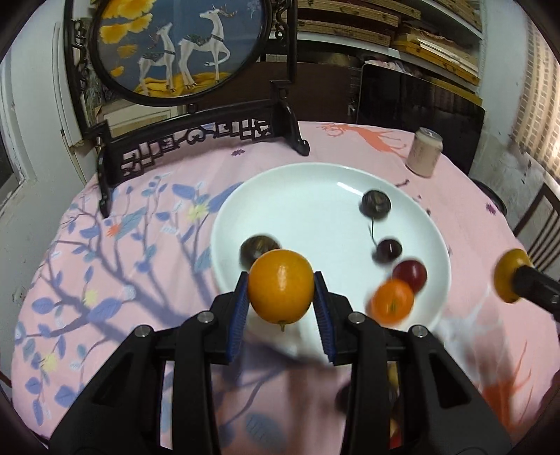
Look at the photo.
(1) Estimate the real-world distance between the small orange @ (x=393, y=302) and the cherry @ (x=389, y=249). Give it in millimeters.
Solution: approximately 65 millimeters
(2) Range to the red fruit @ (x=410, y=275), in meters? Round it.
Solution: approximately 0.16 meters
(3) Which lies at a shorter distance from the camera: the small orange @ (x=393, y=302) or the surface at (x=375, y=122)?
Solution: the small orange @ (x=393, y=302)
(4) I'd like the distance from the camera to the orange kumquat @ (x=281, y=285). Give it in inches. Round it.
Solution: approximately 4 inches
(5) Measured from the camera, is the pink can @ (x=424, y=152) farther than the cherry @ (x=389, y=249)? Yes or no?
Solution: yes
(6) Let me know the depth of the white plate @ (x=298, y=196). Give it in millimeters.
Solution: approximately 280 millimeters
